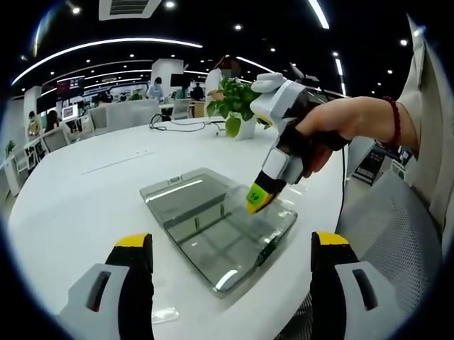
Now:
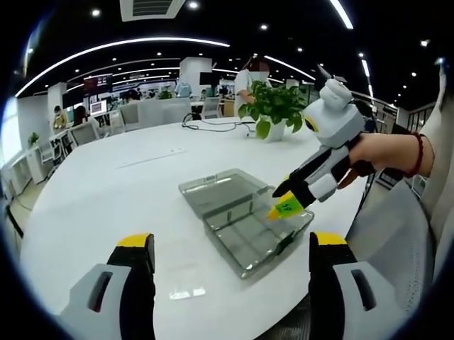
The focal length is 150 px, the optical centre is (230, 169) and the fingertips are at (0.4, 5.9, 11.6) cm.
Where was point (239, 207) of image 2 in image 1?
[208, 211]
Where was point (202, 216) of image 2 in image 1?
[163, 225]
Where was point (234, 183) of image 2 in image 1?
[204, 185]
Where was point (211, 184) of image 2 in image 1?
[175, 187]
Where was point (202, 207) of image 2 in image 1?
[165, 215]
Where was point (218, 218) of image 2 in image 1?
[184, 226]
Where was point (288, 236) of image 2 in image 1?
[270, 243]
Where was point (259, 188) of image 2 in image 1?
[230, 187]
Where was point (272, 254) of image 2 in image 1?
[254, 265]
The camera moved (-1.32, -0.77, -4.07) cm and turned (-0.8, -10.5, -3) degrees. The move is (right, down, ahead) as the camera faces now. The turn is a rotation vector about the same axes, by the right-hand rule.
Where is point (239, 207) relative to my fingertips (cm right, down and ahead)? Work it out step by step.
In image 1: (208, 211)
Lens distortion: small
Corrected for the turn = (208, 211) rotated by (0.8, 10.5, 3) degrees = (234, 208)
Shift in x = 234 - 239 = -5 px, too small to triangulate
Depth by eye ≈ 27.3 cm
Right of the camera ≈ 1.7 cm
Down from the camera ≈ 7.1 cm
From the fingertips = (right, down, depth) - fingertips = (1.7, 7.1, 27.3) - (0.4, 5.9, 11.6) = (1.3, 1.2, 15.7) cm
Between the fingers? no
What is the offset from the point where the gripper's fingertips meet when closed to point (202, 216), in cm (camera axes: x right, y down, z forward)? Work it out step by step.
In image 1: (163, 225)
Lens distortion: too large to triangulate
Depth by eye ≈ 22.8 cm
Right of the camera ≈ -4.5 cm
Down from the camera ≈ 7.6 cm
From the fingertips = (right, down, depth) - fingertips = (-4.5, 7.6, 22.8) - (0.4, 5.9, 11.6) = (-4.9, 1.7, 11.2) cm
Between the fingers? no
